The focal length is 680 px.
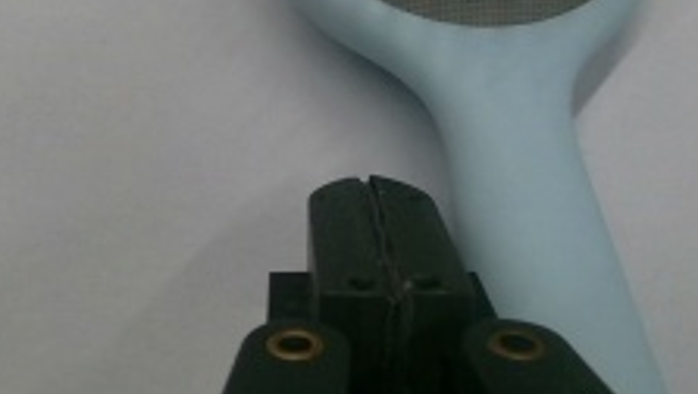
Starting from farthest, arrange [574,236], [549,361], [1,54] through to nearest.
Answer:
1. [1,54]
2. [574,236]
3. [549,361]

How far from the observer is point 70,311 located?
0.368ft

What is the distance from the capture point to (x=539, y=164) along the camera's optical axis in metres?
0.095

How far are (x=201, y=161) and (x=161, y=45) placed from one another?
1.10 inches

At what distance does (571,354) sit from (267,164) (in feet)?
0.225

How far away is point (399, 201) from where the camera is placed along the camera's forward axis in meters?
0.091

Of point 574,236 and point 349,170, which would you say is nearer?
point 574,236

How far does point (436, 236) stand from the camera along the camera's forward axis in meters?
0.085

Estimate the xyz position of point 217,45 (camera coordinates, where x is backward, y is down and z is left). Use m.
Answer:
(-0.133, -0.030, 0.026)

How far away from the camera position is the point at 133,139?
0.125 metres

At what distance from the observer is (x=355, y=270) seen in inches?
3.07

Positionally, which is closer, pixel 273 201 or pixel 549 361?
pixel 549 361

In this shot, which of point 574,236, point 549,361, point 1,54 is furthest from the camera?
point 1,54

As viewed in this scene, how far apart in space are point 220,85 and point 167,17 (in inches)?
0.81

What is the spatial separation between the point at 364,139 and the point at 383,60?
24mm

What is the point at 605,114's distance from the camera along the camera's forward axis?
12.8cm

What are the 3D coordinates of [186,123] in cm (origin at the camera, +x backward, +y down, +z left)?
(-12.6, -1.4, 3.1)

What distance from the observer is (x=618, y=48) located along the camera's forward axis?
0.133 meters

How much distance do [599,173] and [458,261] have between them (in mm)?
53

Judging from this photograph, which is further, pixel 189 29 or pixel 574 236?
pixel 189 29

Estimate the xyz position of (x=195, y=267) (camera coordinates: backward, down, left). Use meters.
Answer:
(-0.115, 0.012, 0.027)

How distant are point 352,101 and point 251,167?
23 millimetres

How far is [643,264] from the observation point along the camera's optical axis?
0.382ft
